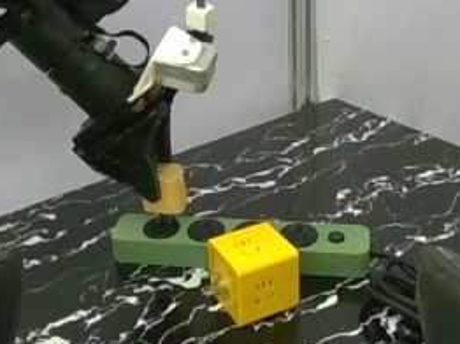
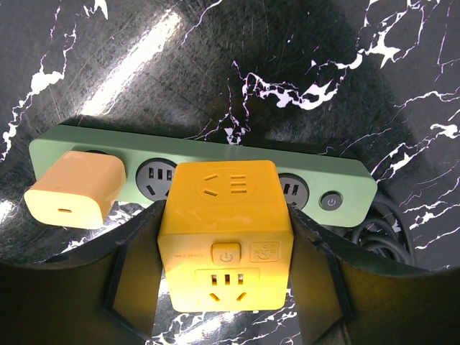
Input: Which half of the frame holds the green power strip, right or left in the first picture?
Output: left
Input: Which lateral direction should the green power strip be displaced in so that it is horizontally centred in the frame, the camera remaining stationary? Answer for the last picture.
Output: left
